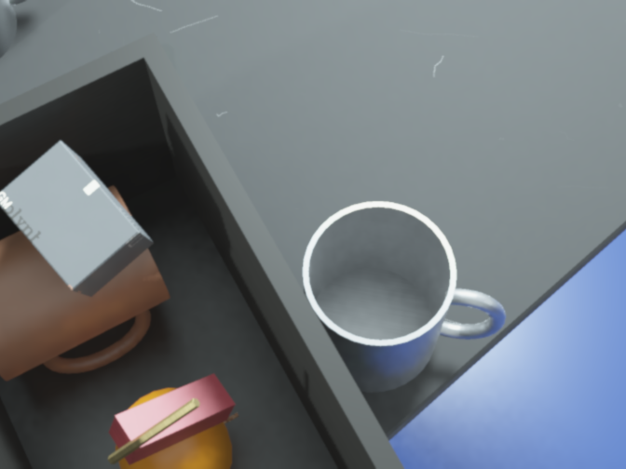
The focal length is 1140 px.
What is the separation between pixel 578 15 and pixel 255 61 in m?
0.247

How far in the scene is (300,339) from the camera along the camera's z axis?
0.606 m

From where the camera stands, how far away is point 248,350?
0.766 metres

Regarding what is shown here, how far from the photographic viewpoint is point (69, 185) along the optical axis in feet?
2.086

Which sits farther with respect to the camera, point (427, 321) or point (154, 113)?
point (427, 321)

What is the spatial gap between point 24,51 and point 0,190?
192 mm

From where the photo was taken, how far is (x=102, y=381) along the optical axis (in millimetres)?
758

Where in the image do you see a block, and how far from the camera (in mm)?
[161,407], 654 mm

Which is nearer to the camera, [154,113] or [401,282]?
[154,113]

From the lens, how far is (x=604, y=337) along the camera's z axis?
4.942ft

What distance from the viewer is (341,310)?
0.778m

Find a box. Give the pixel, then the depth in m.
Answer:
(74, 221), 0.633 m

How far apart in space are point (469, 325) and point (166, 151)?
23.5cm

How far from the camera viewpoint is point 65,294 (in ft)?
2.215

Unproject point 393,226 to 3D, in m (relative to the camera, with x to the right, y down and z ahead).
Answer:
(0.050, -0.005, 0.714)

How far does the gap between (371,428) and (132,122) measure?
261mm

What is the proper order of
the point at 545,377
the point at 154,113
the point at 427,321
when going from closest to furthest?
the point at 154,113
the point at 427,321
the point at 545,377

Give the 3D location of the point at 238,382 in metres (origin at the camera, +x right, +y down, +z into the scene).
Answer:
(-0.050, 0.099, 0.757)

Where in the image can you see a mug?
[387, 292]

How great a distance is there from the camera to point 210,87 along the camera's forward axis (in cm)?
84.7
